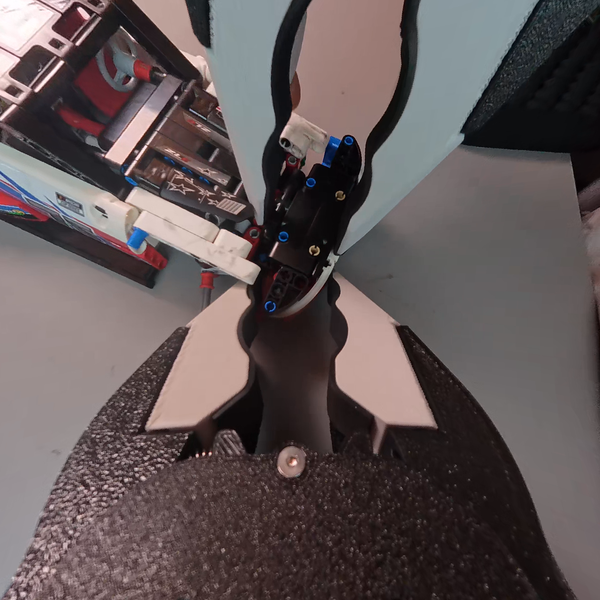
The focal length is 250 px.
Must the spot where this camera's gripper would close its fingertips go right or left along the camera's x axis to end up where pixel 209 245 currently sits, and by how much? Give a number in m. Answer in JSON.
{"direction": "left", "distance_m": 0.039}

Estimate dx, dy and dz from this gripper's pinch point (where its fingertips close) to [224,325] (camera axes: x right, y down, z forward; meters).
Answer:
(-0.028, 0.024, -0.058)

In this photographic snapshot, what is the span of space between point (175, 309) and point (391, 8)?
305mm

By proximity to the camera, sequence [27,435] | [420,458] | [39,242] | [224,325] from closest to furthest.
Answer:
[420,458] < [224,325] < [27,435] < [39,242]

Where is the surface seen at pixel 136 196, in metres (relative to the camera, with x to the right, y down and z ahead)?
(-0.069, -0.044, 0.106)

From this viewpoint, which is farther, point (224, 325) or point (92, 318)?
point (92, 318)

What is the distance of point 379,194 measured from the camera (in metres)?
0.091

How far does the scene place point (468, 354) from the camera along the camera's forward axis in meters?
0.158

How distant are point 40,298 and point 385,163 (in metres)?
0.183

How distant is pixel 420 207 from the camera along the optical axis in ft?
0.583

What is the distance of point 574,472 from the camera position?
0.149 m

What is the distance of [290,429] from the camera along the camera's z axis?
0.451 ft

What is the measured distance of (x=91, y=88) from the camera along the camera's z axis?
10.7cm

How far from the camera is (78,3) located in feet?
0.315

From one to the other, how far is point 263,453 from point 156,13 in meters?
0.313

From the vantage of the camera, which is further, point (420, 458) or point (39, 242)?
point (39, 242)

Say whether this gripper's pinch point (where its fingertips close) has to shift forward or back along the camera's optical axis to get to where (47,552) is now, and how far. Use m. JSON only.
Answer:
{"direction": "back", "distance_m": 0.110}

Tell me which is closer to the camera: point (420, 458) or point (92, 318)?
point (420, 458)

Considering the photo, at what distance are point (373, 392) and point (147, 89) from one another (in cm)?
15.7

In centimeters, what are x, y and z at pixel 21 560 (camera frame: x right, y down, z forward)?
(-12.4, 11.6, 11.2)

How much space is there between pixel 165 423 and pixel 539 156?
29.9cm

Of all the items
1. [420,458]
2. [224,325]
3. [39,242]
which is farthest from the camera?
[39,242]

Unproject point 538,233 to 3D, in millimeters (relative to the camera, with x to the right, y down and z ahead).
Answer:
(174, -48, 183)

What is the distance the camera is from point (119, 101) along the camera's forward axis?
113 mm

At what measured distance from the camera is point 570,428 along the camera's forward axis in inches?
6.07

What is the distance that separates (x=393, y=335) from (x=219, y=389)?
2.40 inches

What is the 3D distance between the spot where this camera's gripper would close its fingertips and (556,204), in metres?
0.206
